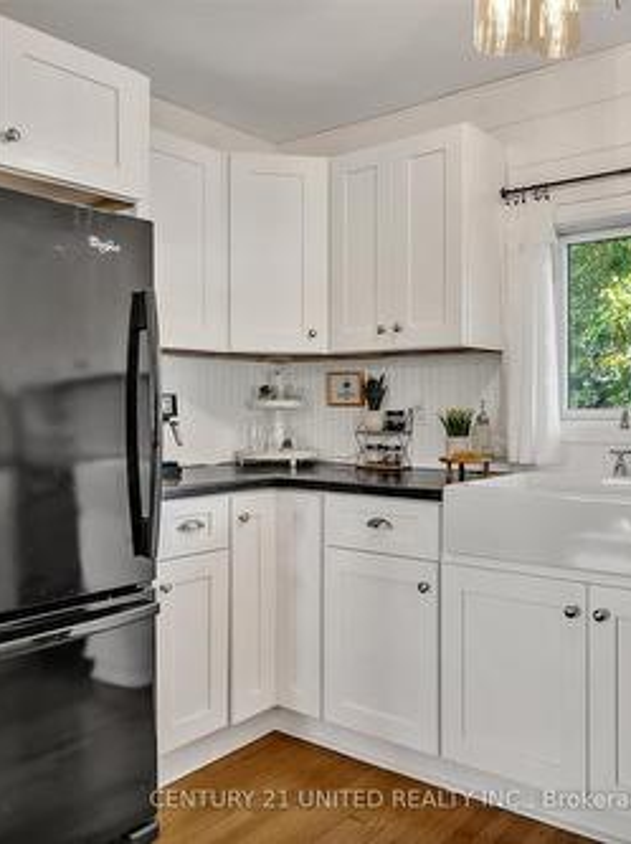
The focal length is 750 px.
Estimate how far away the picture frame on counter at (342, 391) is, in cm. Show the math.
Endpoints: (325, 388), (363, 388)
Actual span ≈ 16.9 cm
Span in pixels = 363 - 325 = 38 px
Distance = focal length · actual span / span in pixels = 750 · 16.9 / 38 = 333.6 cm
